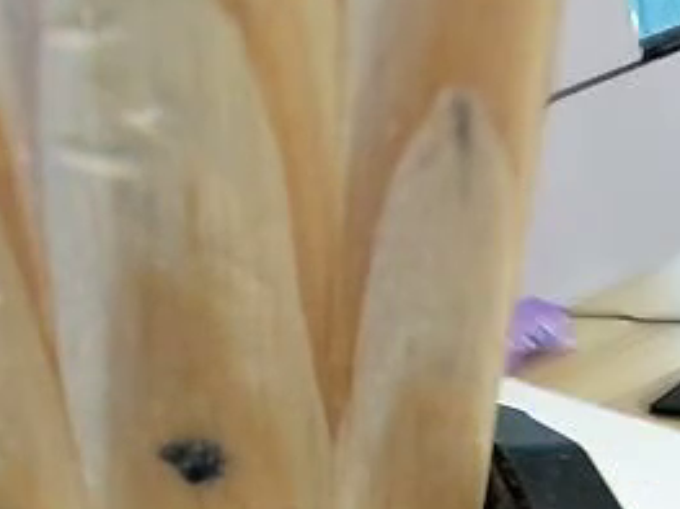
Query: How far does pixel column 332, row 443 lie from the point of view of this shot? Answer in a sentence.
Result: It's roughly 6.0 cm from the lens.
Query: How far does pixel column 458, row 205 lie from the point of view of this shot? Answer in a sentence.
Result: It's roughly 5.9 cm from the lens.
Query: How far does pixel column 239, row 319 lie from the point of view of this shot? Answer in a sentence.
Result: It's roughly 5.6 cm from the lens.
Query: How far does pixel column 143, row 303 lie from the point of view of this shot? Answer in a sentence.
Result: It's roughly 5.5 cm from the lens.
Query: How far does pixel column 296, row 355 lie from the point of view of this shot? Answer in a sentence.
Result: It's roughly 5.8 cm from the lens.
